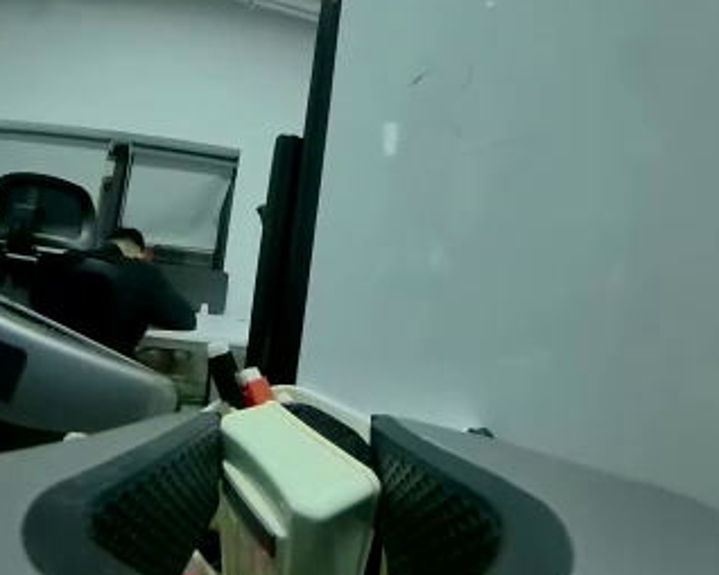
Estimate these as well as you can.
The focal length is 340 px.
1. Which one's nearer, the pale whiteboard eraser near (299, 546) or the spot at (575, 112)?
pale whiteboard eraser near (299, 546)
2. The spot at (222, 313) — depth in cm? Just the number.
196.8
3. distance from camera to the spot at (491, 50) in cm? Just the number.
14.3
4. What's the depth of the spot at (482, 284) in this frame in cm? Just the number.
14.6
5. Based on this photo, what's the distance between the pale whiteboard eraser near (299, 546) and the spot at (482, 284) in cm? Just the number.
11.8
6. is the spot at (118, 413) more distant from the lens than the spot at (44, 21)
Nope
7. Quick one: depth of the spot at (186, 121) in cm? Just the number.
185.7
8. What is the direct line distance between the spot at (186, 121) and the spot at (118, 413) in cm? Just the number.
231.8
